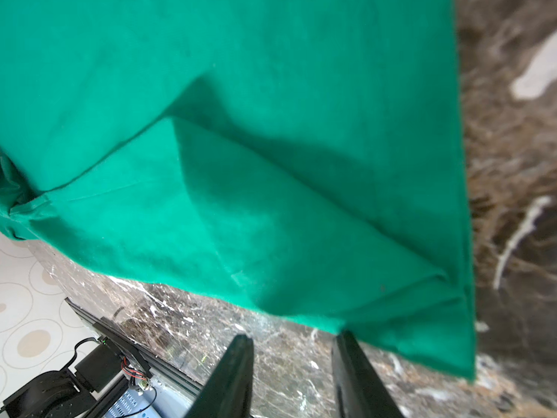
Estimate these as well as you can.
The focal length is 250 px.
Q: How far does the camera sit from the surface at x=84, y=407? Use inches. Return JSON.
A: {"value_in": 17.6}
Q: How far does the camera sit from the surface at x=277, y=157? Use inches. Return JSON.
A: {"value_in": 3.1}
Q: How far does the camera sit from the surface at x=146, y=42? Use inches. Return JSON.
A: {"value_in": 3.2}
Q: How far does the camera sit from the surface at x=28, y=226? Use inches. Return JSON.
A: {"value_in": 10.5}
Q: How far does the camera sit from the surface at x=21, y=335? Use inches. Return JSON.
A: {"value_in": 25.3}
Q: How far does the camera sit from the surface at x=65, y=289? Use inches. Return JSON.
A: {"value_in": 23.9}
